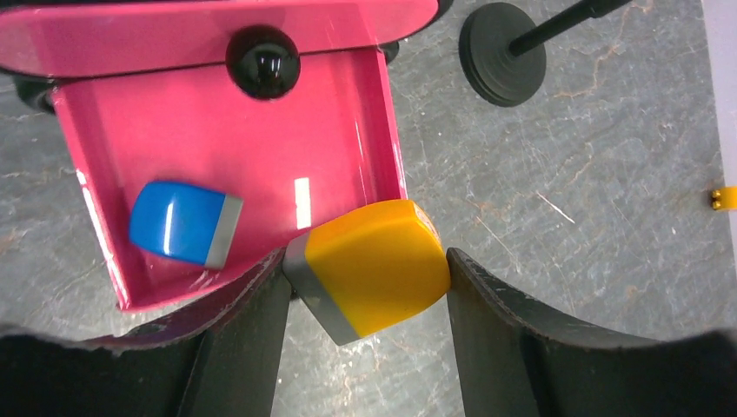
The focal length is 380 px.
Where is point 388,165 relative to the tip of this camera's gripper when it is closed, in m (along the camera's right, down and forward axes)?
(0.011, -0.048, 0.102)

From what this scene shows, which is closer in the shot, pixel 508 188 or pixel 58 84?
pixel 58 84

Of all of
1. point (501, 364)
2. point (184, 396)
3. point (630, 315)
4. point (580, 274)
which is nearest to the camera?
point (184, 396)

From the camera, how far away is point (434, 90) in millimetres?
372

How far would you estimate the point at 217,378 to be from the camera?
0.075 metres

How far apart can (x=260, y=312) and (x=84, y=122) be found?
0.491 ft

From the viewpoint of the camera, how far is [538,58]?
1.340ft

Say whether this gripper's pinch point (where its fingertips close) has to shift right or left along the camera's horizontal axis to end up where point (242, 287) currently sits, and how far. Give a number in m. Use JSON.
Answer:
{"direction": "left", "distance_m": 0.033}

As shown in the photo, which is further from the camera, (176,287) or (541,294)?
(541,294)

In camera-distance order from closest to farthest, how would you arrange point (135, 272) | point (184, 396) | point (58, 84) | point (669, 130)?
1. point (184, 396)
2. point (58, 84)
3. point (135, 272)
4. point (669, 130)

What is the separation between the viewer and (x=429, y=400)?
0.357 meters

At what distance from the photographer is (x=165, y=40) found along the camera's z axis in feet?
0.463

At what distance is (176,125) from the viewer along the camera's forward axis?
212mm

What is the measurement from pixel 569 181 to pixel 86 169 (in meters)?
0.455

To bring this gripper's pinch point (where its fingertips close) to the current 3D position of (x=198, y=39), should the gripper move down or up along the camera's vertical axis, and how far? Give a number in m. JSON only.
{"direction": "up", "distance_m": 0.086}

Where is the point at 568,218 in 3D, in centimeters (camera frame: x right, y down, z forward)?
(22.9, 1.0, 44.0)

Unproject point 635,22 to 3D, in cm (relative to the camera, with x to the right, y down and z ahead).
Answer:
(35.8, -25.7, 50.9)

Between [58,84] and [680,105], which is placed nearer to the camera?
[58,84]

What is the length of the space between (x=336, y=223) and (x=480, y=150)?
29.2cm

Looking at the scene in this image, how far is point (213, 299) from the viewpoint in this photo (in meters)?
0.094

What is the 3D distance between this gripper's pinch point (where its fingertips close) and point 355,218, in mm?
22

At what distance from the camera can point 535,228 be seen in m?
0.419

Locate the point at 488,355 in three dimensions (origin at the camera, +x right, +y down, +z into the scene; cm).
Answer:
(2.9, 3.7, 9.4)

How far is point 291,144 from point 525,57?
293 mm

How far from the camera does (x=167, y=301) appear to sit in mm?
183

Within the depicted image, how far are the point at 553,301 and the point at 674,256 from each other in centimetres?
24.2

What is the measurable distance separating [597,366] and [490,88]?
1.228ft
